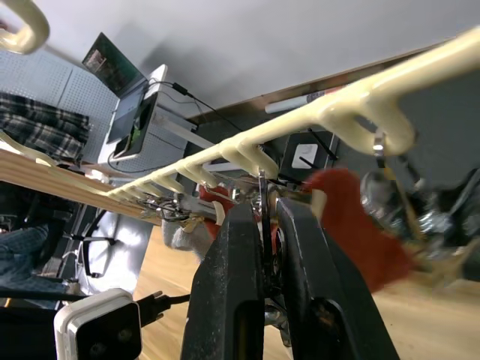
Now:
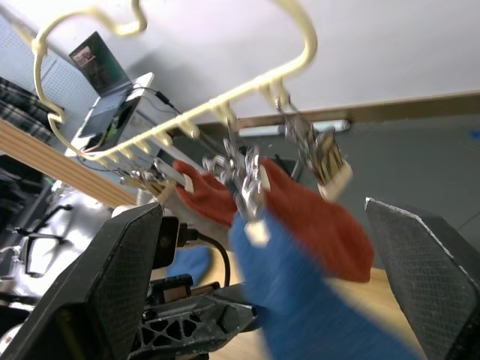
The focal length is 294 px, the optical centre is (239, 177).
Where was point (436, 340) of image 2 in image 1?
on the gripper
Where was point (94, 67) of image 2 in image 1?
[108, 69]
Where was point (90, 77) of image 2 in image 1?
[106, 80]
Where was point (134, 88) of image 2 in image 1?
[150, 84]
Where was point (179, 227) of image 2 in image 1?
moved
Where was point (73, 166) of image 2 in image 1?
[98, 184]
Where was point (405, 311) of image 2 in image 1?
on the gripper
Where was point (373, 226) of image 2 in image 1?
on the gripper
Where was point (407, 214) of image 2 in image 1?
on the gripper
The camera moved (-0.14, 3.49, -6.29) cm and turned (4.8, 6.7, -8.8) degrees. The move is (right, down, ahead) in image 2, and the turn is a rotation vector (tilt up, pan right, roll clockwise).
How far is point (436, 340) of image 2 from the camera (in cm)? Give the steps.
Match in image 1: it moves with the camera, so can't triangulate
Depth by eye: about 6.9 cm
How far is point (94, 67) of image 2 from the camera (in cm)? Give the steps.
Match in image 1: (108, 69)
Lens distortion: small
Without the rotation = (108, 69) rotated by (-4.8, -6.7, 8.8) degrees = (86, 69)
Shift in x = 86 - 94 = -8 px, too small to triangulate
Depth by eye: about 132.0 cm
